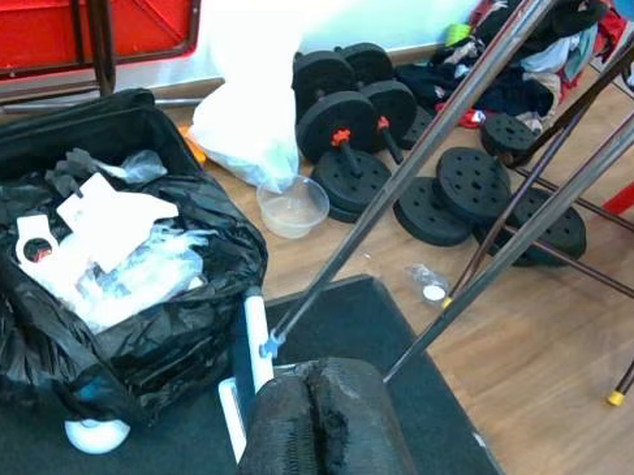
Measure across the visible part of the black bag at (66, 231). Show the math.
Physical span ≈ 47.8 cm
Endpoints: (39, 118), (111, 415)
Span in pixels = √((111 − 39)² + (415 − 118)²) = 306 px
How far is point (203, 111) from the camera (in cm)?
119.5
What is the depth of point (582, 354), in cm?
122.1
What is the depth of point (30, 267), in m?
0.811
